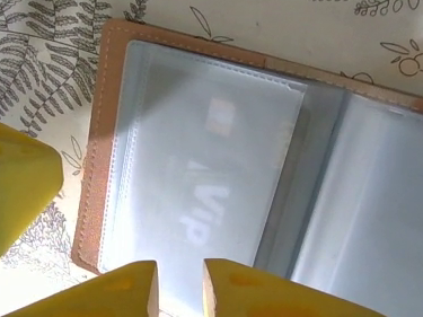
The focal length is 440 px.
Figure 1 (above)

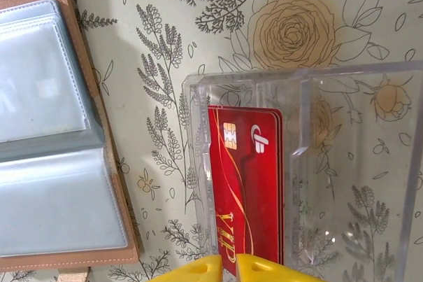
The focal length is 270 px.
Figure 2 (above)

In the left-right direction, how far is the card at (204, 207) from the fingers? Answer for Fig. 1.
9 mm to the right
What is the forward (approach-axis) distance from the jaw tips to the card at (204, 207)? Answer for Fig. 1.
50 mm
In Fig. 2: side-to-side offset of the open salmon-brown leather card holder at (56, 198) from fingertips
98 mm to the left
